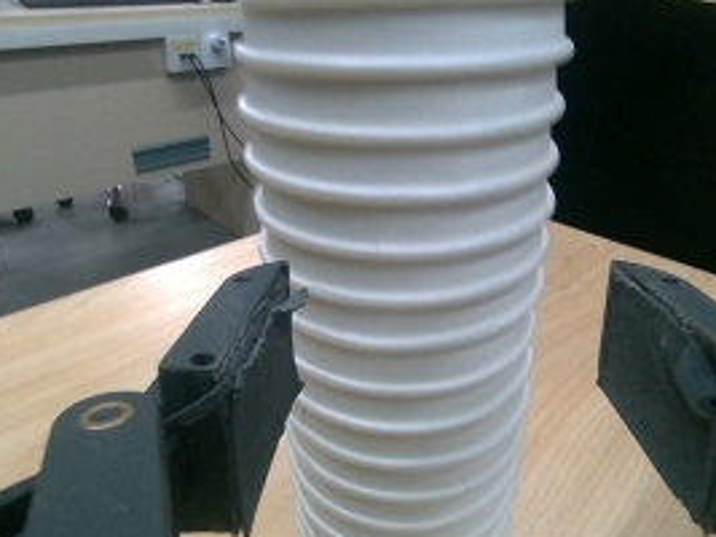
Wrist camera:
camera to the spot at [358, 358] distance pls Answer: Seen from the camera, the spot at [358, 358] lies at a depth of 6.2 in.
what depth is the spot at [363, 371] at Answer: The camera sees the spot at [363, 371] at a depth of 6.3 in.
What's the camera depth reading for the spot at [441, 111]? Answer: Looking through the camera, the spot at [441, 111] is about 5.0 in away.
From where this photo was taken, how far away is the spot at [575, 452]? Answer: The distance from the camera to the spot at [575, 452] is 12.6 in.
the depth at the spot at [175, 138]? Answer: The range from the camera to the spot at [175, 138] is 61.7 in.
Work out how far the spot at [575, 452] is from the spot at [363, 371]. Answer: distance from the spot at [575, 452] to the spot at [363, 371] is roughly 8.5 in
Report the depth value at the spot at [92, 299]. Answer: The camera sees the spot at [92, 299] at a depth of 19.1 in.
